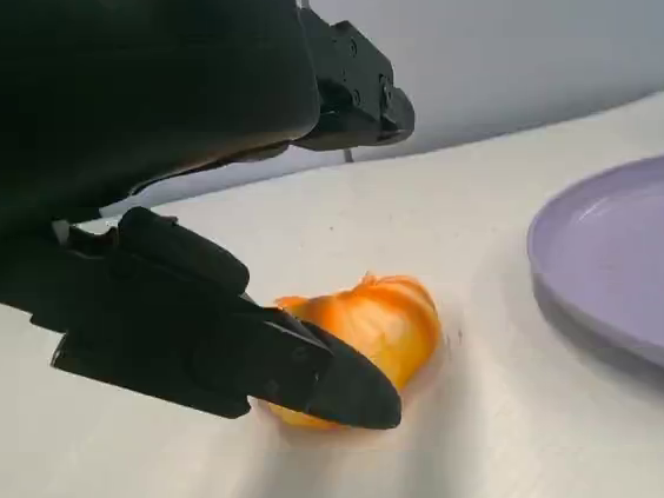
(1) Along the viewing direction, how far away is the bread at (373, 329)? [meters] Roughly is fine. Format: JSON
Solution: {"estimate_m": 0.22}
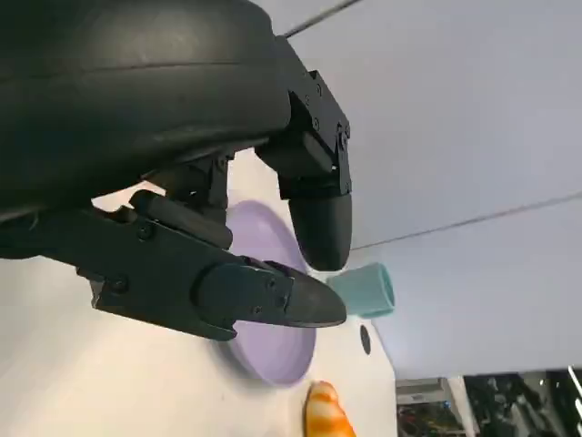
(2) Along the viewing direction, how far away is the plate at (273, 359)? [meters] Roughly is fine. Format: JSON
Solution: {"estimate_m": 0.39}
